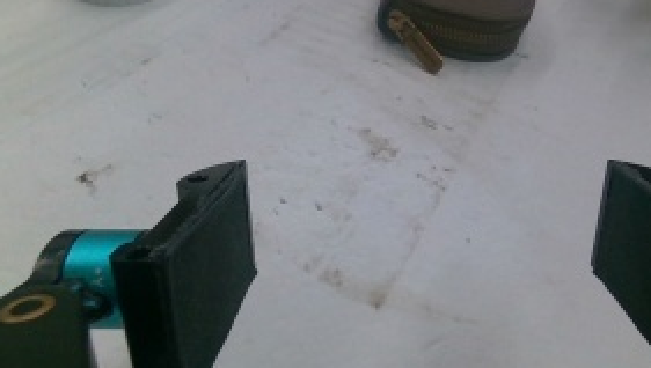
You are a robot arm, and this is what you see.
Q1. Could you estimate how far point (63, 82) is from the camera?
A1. approx. 0.235 meters

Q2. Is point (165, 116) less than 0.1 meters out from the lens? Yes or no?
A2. no

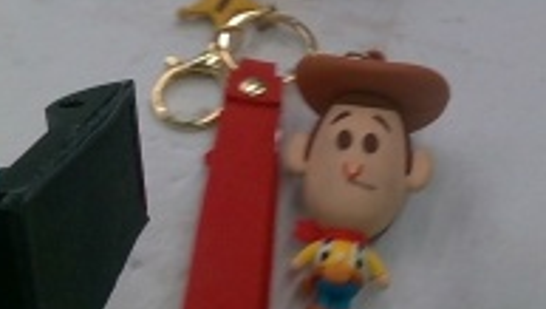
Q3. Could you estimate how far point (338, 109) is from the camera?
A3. approx. 0.152 meters

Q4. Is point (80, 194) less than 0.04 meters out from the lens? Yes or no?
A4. no

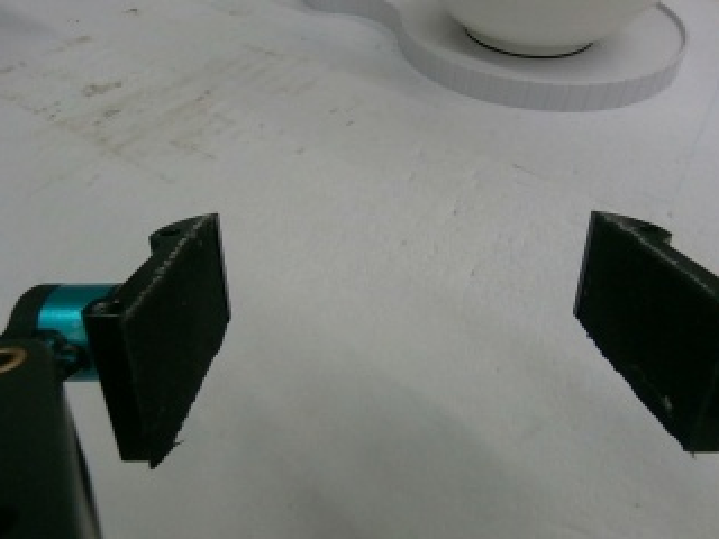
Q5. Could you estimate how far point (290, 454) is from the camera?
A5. approx. 0.132 meters

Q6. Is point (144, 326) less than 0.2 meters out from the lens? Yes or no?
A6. yes

